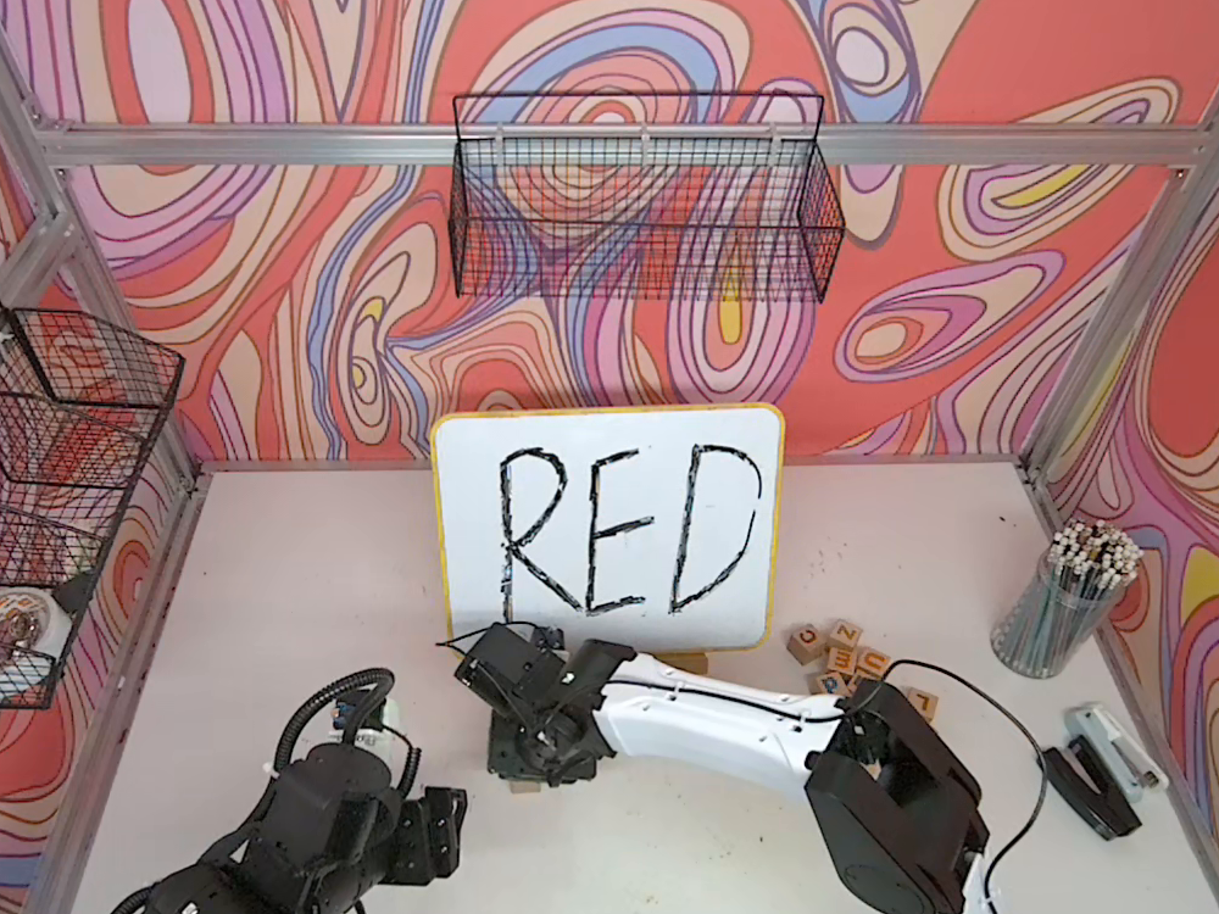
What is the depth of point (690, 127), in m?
0.918
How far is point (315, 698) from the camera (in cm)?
54.5
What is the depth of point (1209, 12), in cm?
83.6
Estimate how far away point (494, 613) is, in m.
0.943
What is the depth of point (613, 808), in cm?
91.7
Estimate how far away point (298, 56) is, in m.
0.866
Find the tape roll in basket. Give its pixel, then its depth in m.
(35, 619), 0.737 m
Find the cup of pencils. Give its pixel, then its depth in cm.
(1089, 564), 88.7 cm
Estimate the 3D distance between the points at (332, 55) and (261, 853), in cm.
73.9
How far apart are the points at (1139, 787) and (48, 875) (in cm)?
111.7
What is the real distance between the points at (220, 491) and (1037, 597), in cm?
102.0
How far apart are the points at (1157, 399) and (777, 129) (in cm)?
54.9
